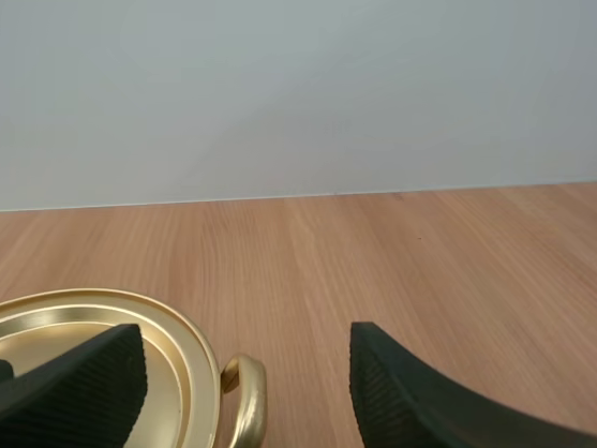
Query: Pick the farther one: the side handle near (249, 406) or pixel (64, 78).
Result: Pixel (64, 78).
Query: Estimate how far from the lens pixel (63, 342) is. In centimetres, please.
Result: 21.7 centimetres.
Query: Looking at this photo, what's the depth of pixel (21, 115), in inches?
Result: 16.2 inches.
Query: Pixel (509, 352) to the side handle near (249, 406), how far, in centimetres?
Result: 21.9 centimetres.
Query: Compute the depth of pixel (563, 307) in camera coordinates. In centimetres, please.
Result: 33.7 centimetres.
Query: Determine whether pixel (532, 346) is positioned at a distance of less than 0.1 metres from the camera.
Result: Nope.
